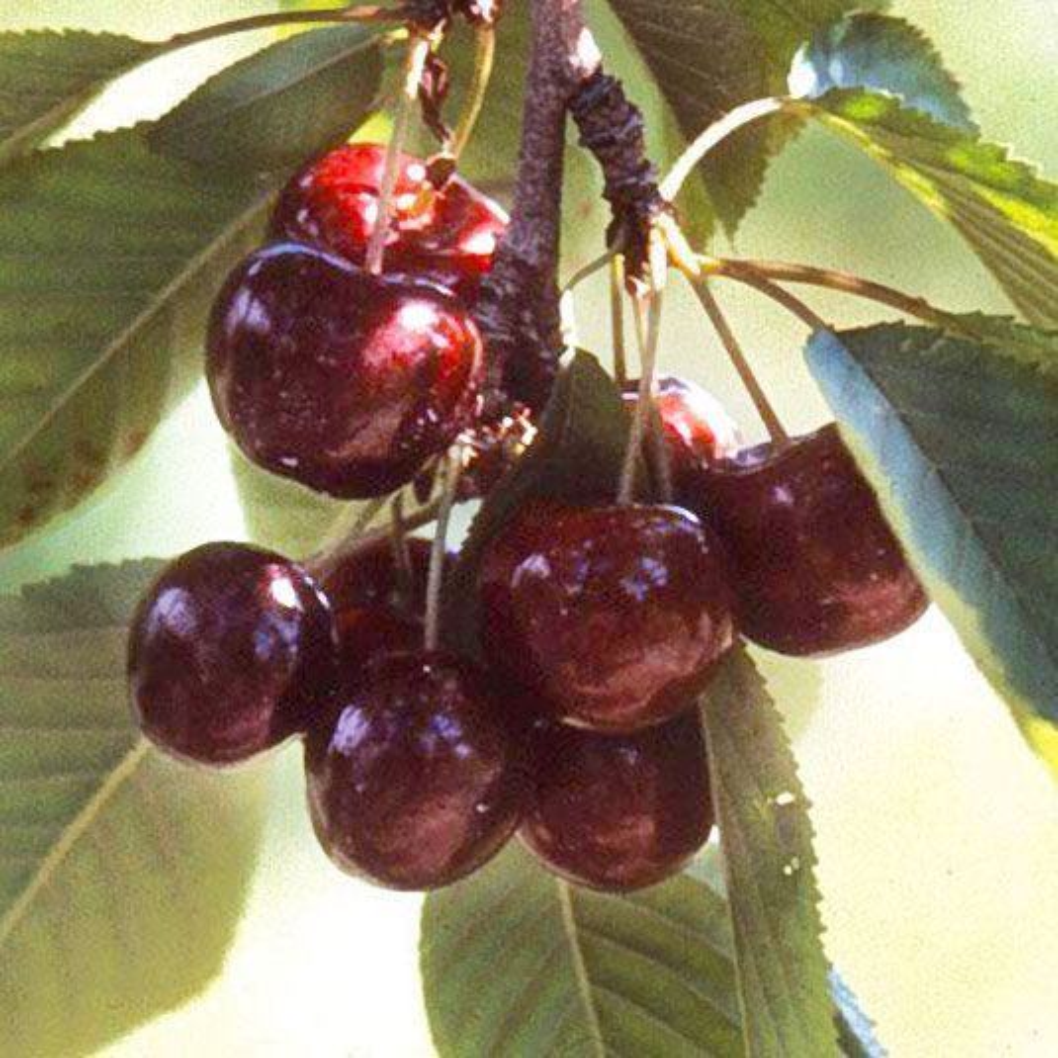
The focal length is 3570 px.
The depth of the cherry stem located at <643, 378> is 334mm.
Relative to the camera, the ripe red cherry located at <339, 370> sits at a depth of 325mm.
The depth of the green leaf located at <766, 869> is 335mm.
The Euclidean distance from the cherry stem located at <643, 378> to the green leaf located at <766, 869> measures 47mm.
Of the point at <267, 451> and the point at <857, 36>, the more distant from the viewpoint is the point at <857, 36>.
